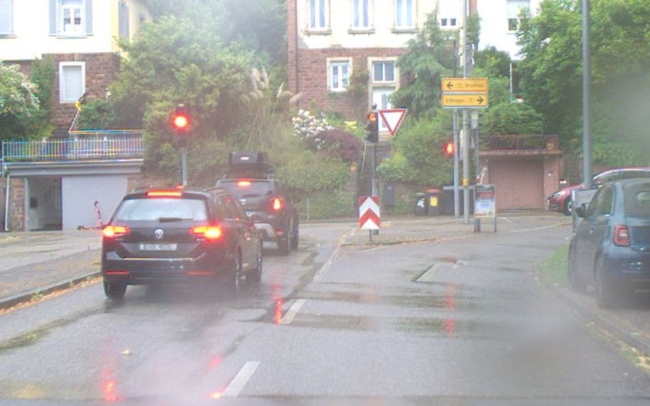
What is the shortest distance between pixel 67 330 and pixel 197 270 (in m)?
2.37

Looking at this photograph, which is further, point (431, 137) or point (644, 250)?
point (431, 137)

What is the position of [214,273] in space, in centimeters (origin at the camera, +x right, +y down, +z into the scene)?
(-141, 87, 1596)

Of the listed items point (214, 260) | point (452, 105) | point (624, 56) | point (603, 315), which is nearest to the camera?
point (603, 315)

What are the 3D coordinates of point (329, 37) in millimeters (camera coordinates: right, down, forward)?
(256, -7648, 59479)

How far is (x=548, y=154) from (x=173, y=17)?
17.0 m

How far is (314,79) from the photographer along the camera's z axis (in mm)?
59560

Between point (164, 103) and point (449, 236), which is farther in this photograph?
point (164, 103)

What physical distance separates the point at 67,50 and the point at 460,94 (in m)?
28.5

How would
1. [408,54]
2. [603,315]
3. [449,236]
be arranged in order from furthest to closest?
[408,54] → [449,236] → [603,315]

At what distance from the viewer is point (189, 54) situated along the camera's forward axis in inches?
2061

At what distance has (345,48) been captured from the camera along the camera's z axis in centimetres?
5942

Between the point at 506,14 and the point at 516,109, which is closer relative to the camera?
the point at 516,109

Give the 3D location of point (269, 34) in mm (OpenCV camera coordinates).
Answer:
(-2980, -8670, 66571)

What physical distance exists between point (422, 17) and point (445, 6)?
1.26 metres

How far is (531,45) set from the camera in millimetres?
55938

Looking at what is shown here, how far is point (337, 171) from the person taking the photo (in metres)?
51.8

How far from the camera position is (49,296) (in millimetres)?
16931

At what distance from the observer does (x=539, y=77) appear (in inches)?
2182

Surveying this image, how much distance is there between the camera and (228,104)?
54.3 meters

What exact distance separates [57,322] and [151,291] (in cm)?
173

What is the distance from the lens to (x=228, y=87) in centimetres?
5258

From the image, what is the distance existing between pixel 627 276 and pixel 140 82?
40.2 meters
